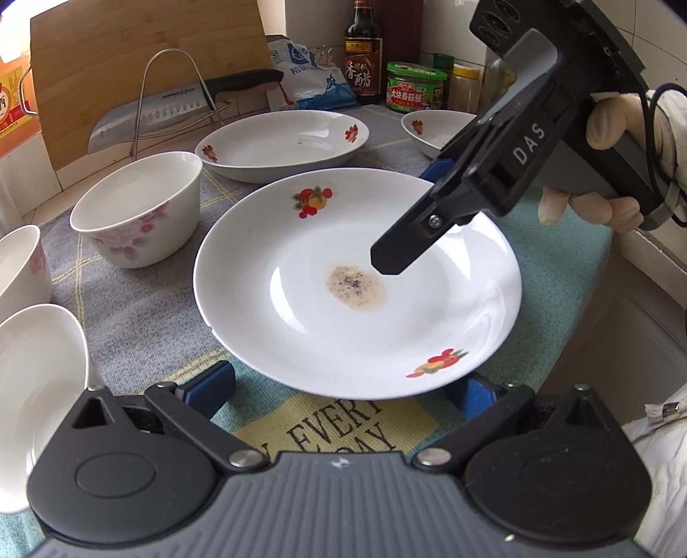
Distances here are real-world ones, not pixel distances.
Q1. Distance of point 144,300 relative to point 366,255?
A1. ~173 millimeters

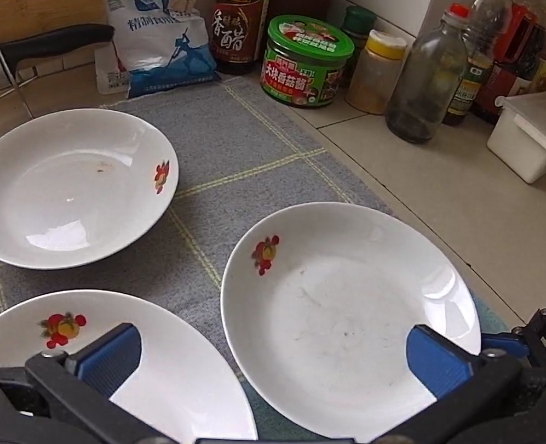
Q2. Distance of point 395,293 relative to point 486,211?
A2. ~196 millimeters

